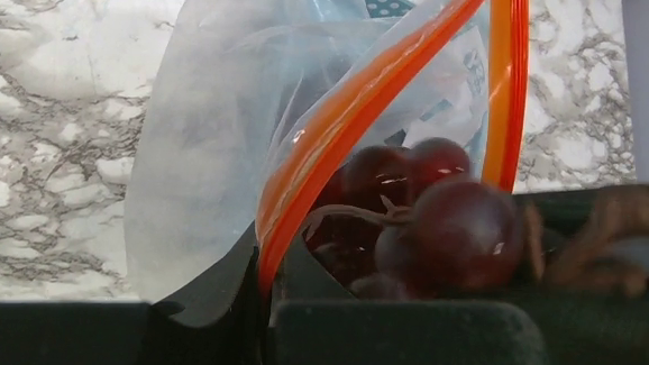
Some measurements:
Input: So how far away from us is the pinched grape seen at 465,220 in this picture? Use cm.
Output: 10
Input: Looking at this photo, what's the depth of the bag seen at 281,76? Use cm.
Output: 34
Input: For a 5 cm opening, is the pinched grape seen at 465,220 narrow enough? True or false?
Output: True
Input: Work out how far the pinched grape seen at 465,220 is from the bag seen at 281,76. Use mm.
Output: 261
